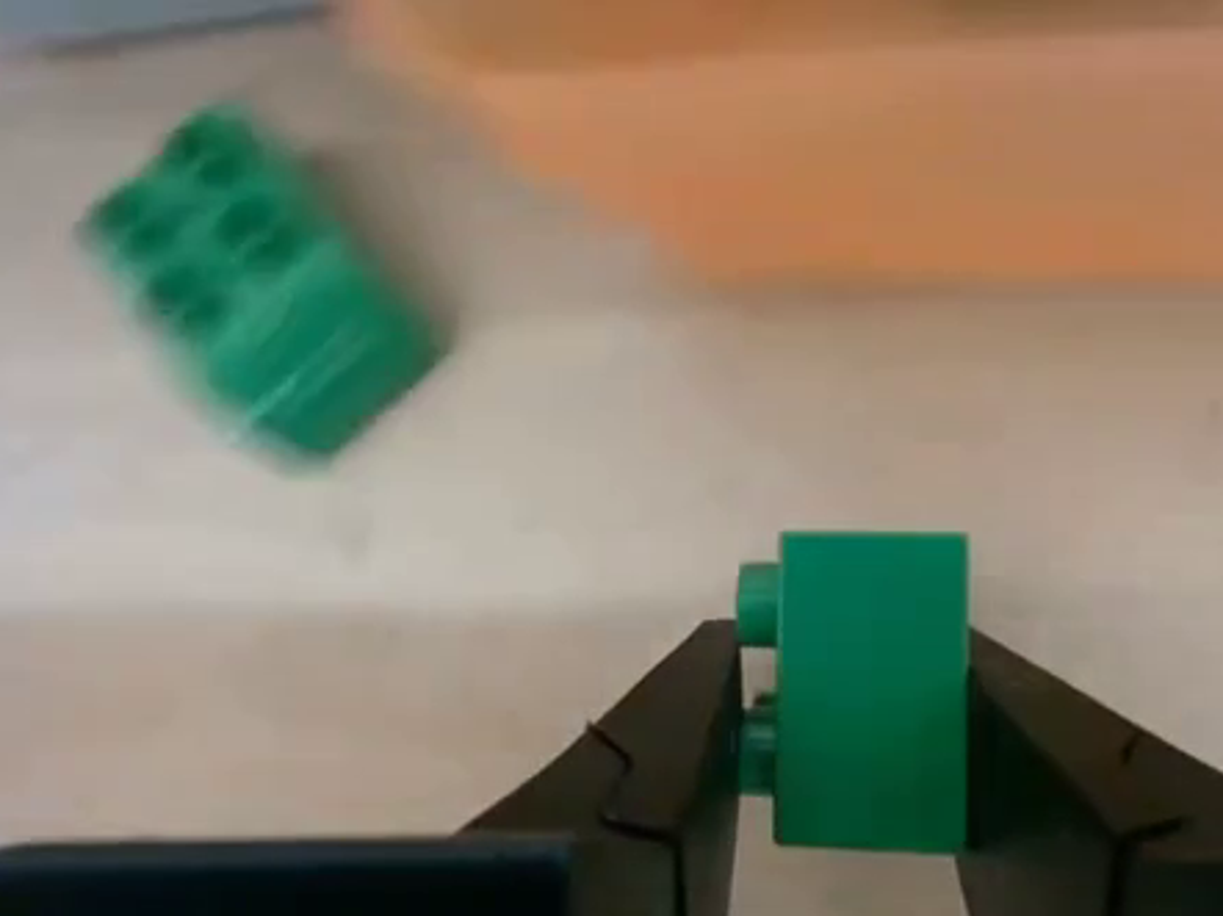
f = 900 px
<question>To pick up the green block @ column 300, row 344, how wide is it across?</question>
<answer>3.3 centimeters</answer>
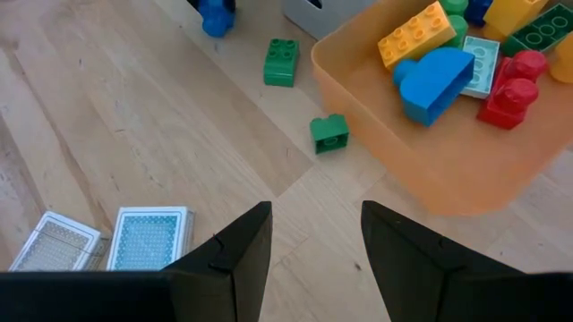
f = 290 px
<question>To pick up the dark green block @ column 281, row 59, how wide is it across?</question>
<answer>3.4 centimeters</answer>
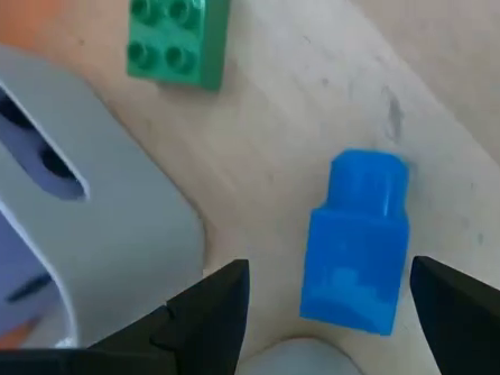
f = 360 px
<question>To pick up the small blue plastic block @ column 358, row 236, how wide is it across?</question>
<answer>3.0 centimeters</answer>
